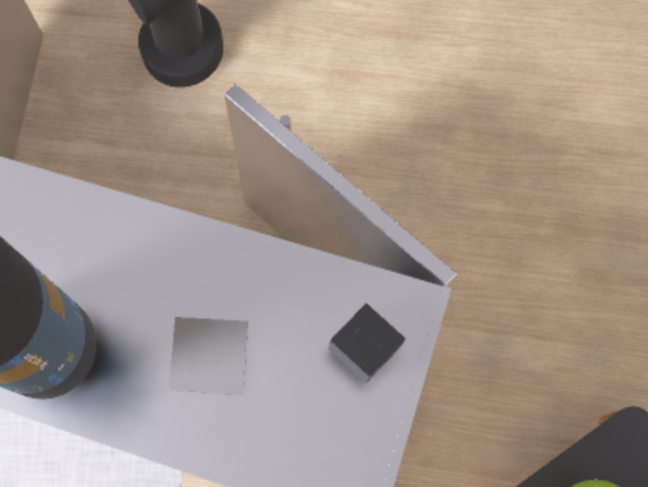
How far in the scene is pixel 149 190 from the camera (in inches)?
41.11

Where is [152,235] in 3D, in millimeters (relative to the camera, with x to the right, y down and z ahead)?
(-144, -7, 728)

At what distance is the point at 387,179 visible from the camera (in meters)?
1.055

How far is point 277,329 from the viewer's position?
70.8 cm

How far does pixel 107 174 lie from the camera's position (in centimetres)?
104.9

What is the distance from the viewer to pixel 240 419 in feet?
2.251

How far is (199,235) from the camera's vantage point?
72.9 cm

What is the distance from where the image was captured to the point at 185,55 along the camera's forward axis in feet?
3.451

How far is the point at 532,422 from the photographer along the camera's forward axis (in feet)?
3.209

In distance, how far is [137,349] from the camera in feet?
2.296

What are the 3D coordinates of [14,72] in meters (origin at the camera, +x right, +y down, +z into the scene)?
(-0.365, -0.203, 1.017)
